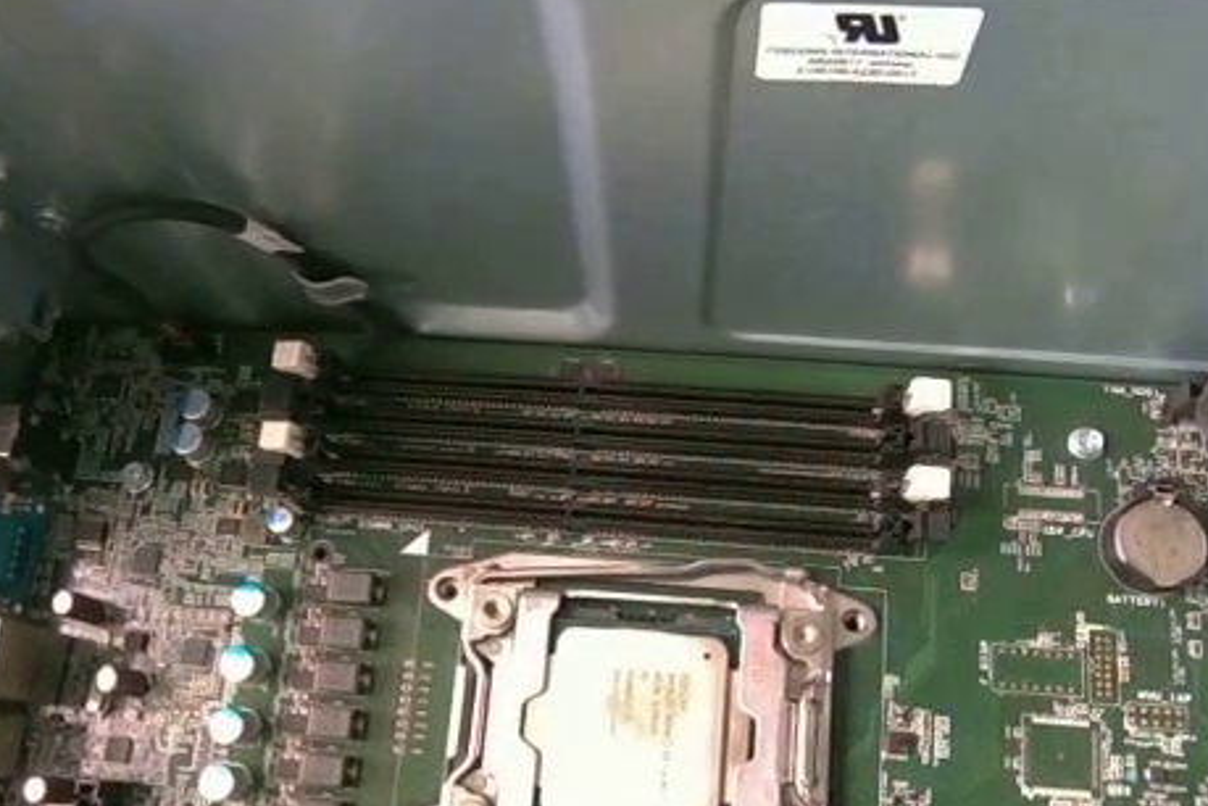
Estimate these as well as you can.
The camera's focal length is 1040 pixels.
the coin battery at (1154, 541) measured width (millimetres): 24
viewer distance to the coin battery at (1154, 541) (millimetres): 231
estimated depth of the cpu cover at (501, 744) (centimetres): 22.9
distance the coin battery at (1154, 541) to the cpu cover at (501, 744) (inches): 6.0
